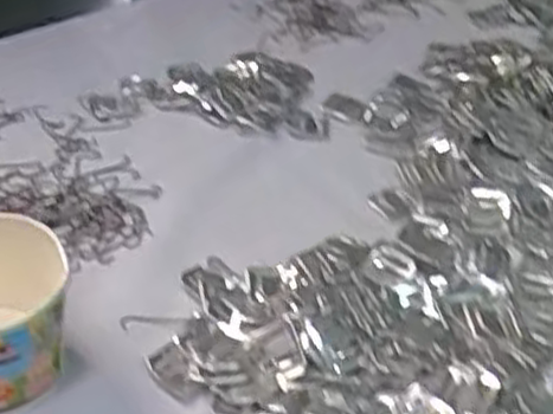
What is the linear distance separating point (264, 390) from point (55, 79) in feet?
1.61

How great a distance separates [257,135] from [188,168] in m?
0.07

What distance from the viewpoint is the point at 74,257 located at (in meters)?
0.57

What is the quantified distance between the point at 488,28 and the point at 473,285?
0.41 m

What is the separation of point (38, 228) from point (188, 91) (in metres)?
0.29

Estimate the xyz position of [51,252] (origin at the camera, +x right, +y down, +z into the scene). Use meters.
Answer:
(-0.125, 0.025, 0.492)

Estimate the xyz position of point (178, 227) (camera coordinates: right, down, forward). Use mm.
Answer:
(-67, 14, 604)

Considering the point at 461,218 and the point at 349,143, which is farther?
the point at 349,143

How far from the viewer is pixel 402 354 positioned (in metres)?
0.52

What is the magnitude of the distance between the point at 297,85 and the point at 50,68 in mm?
251

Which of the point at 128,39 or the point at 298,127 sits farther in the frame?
the point at 128,39

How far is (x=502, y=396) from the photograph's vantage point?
1.601 ft

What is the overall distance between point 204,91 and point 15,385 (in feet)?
1.17

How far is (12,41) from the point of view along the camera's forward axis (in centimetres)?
82.6

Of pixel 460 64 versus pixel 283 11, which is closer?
pixel 460 64

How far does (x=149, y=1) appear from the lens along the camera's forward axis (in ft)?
2.96

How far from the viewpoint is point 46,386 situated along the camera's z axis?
47.4cm

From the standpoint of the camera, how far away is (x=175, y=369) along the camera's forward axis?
49.8 cm

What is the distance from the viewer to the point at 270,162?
0.68 metres

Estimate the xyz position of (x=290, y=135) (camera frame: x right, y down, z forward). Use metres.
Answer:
(0.011, -0.057, 0.710)

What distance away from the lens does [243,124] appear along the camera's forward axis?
0.72 m

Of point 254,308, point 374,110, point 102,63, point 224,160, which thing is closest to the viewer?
point 254,308

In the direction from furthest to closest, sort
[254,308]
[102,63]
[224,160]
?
[102,63]
[224,160]
[254,308]
